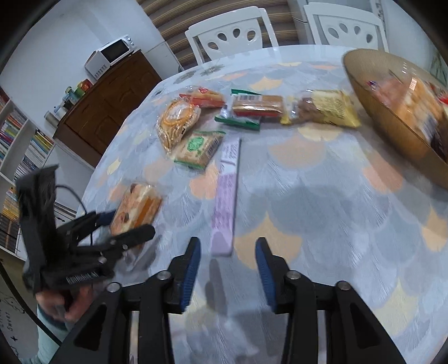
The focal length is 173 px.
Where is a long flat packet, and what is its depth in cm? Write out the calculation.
Pixel: (225, 202)
Edge pixels: (215, 195), (236, 197)
Apparent span = √((236 - 215)² + (197 - 195)²) = 21 px
Actual span ≈ 2.2 cm
Distance from the camera = focal length · actual span / apparent span = 173 · 2.2 / 21 = 18.1 cm
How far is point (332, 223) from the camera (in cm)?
12.5
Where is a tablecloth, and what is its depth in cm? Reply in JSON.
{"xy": [322, 196], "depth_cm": 13.8}
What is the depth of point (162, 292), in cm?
6.4
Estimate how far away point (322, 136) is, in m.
0.164
